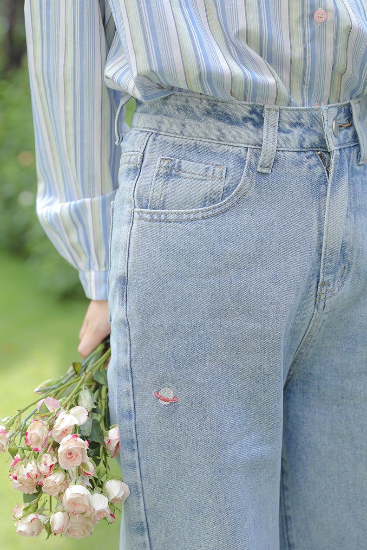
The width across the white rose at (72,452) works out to 3 centimeters.
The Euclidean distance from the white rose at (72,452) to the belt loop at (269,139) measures 33 centimeters.
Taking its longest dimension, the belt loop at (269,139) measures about 6 centimeters.
